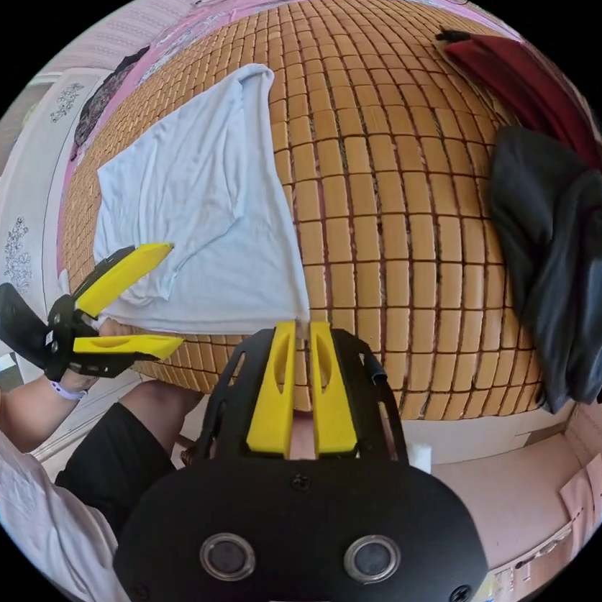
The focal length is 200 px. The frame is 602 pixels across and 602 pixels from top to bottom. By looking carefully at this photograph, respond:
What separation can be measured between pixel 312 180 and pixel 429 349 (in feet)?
0.710

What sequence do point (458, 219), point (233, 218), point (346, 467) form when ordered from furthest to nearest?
point (233, 218), point (458, 219), point (346, 467)

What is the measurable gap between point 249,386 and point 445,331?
198 millimetres

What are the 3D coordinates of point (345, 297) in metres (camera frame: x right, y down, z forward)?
(0.046, -0.004, 0.204)

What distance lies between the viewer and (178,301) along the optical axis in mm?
278

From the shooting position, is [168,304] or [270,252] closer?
[270,252]

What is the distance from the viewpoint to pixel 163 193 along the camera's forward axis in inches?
10.53

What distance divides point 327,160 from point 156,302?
333 millimetres

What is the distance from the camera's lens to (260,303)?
0.231 metres

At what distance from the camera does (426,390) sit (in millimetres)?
187

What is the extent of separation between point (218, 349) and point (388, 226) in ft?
0.850

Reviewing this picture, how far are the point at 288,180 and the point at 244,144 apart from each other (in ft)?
0.275

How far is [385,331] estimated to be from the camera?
0.640ft

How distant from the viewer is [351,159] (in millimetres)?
182

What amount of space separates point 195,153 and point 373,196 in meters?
0.265

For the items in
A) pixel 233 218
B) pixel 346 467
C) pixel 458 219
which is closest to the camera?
pixel 346 467

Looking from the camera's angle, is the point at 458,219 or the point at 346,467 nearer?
the point at 346,467

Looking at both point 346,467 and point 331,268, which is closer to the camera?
point 346,467

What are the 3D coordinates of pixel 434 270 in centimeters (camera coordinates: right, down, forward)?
(13.1, -3.2, 17.3)

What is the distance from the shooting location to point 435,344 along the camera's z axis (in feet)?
0.590

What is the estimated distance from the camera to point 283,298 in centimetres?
22.3

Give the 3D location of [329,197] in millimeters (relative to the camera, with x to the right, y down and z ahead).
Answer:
(29, -108, 195)

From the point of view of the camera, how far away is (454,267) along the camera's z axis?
0.166 metres
